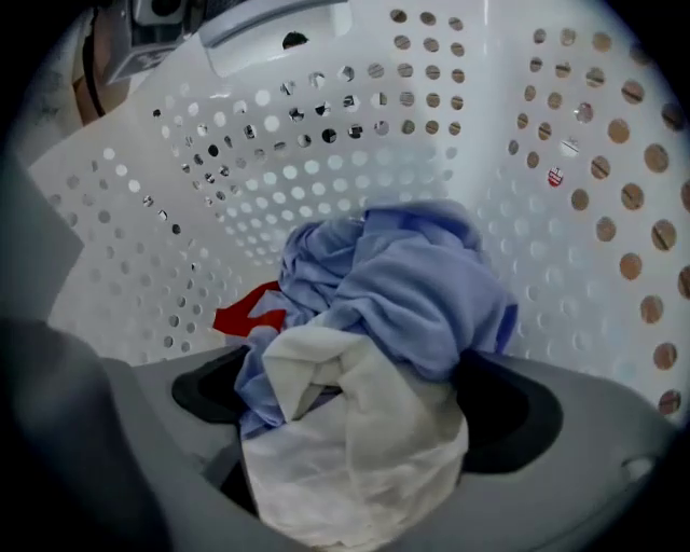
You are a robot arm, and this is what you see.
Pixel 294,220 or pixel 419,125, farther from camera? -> pixel 294,220
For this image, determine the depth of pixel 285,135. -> about 3.1 in
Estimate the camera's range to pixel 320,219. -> about 4.9 in
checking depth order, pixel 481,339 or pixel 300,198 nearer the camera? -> pixel 481,339
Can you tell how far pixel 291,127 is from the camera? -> about 3.0 in
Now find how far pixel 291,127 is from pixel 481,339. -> about 6.7 in
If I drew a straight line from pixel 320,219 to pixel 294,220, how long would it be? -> about 0.9 in
